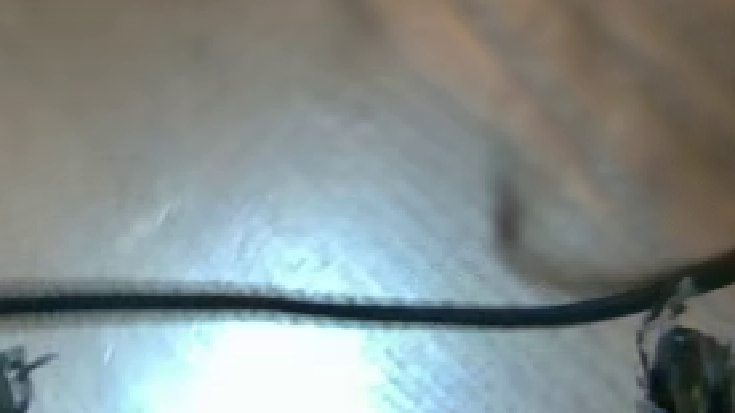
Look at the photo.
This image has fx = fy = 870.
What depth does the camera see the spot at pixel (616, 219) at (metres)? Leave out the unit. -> 0.183
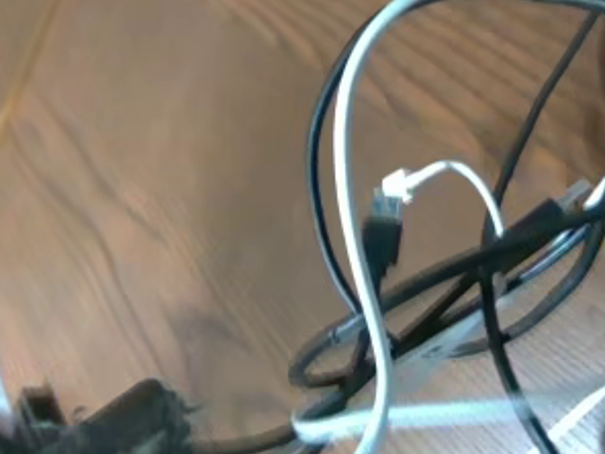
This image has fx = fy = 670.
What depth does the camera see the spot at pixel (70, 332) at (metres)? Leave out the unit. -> 0.649
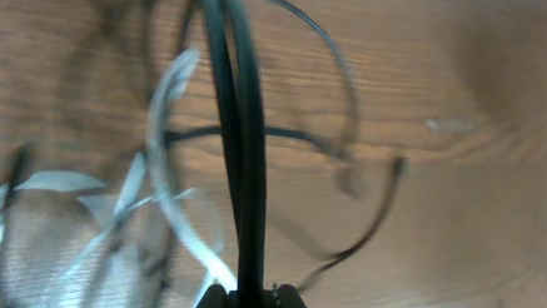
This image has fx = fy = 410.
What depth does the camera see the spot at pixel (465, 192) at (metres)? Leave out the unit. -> 0.501
